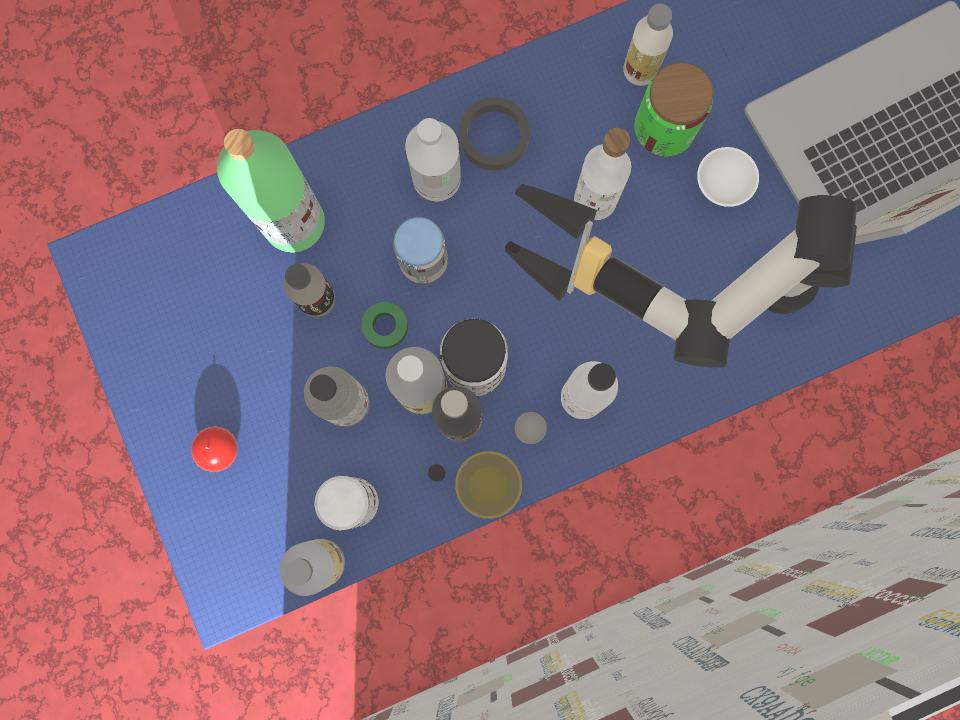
Is the bottle at (589, 390) more in the foreground than point (958, 31)? Return JSON.
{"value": true}
Report the depth value at point (403, 567). In meters, please. Return JSON.
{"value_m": 2.1}
How much distance lies between the bottle at (589, 390) and point (958, 31), point to point (meters)? Return JSON.
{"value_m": 0.8}
Point (86, 151) to point (403, 567), how far (meters)? Return JSON.
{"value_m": 1.2}
Point (274, 319) and point (86, 151): how much farther off is the second one (meters)? Return JSON.
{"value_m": 0.8}
How far back from the lens is point (859, 193) (meters)? Return JSON.
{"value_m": 1.4}
At what distance from the camera does point (483, 509) appear (meters)? Return JSON.
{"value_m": 1.3}
Estimate depth: point (721, 564). In meters, please. Return JSON.
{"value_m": 2.0}
